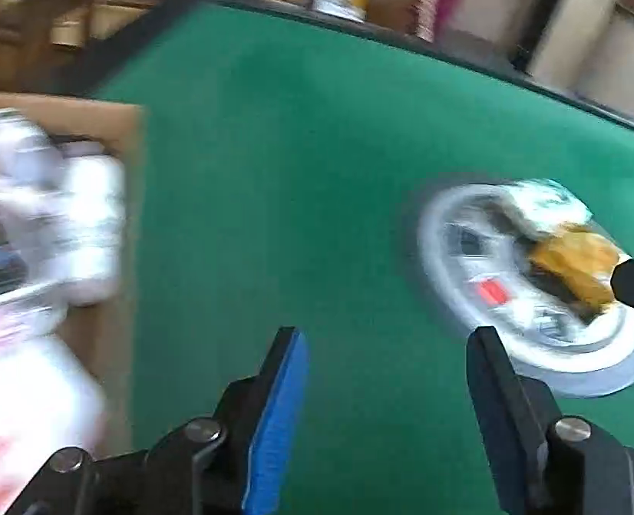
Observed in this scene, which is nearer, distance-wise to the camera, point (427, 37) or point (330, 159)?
point (330, 159)

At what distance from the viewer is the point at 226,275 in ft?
0.90

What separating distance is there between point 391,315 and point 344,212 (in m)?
0.09

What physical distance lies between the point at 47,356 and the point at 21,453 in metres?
0.04

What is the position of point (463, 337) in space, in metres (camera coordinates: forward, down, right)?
(0.273, 0.049, 0.087)

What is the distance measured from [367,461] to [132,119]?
0.25 m

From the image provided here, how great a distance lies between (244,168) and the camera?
1.131 ft

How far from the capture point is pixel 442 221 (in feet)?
1.14

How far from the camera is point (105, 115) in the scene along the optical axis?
0.29 meters

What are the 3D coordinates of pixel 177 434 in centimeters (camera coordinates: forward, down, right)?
(8.1, 3.3, -2.6)

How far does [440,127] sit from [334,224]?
212 mm

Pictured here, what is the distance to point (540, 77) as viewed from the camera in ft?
5.79

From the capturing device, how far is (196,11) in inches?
22.01

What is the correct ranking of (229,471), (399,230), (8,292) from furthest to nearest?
(399,230)
(8,292)
(229,471)

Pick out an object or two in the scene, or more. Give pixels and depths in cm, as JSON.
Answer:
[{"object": "green desk", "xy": [328, 191], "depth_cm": 34.6}, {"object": "round silver panel", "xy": [589, 368], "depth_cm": 27.0}, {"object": "cardboard box", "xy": [6, 314], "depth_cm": 16.0}]

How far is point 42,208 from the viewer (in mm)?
215

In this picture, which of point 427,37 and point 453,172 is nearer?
point 453,172

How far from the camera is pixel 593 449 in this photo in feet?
0.21
